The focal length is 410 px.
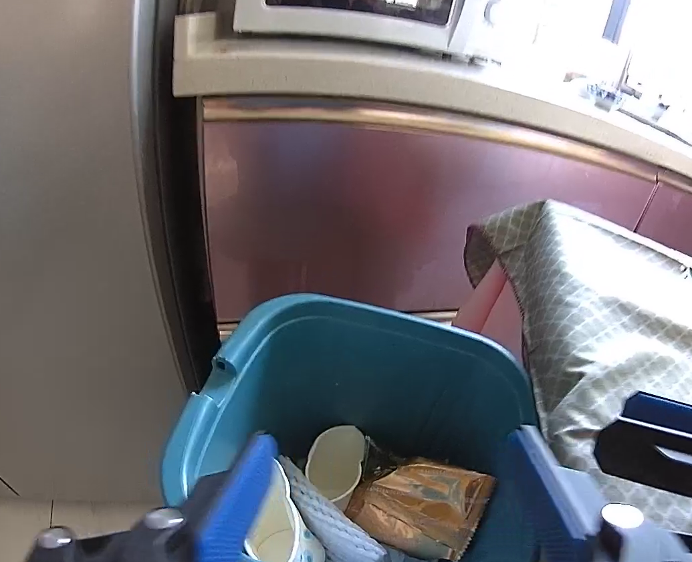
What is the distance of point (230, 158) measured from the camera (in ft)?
1.473

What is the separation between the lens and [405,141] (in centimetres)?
47.5

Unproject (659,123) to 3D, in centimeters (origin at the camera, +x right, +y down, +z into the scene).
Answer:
(102.7, -57.9, 102.0)

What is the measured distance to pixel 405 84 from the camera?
16.98 inches

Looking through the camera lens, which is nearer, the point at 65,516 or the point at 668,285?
the point at 668,285

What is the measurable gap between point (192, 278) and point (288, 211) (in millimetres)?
191

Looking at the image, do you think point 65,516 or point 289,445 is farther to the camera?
point 65,516

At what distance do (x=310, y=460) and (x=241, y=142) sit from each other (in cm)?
33.9

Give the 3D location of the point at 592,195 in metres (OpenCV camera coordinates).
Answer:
(0.389, -0.149, 0.567)

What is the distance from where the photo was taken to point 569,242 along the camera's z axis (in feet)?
1.032

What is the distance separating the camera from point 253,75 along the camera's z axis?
0.394 metres

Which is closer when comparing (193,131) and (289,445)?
(289,445)

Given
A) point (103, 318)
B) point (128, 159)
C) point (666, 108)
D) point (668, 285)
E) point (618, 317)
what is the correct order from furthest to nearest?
point (666, 108)
point (103, 318)
point (128, 159)
point (668, 285)
point (618, 317)

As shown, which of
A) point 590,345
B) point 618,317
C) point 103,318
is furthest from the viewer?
point 103,318

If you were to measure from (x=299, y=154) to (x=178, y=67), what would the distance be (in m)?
0.177

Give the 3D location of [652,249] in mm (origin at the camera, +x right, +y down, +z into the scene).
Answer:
(311, -42, 337)

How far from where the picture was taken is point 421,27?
0.549 metres

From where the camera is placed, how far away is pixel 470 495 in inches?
9.20

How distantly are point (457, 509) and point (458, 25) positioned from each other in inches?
25.35

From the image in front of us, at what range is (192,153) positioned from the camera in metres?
0.483

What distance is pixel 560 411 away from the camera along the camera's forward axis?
18.1 centimetres

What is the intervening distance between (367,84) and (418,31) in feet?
0.758

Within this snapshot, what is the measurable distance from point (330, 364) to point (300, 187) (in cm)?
25.1
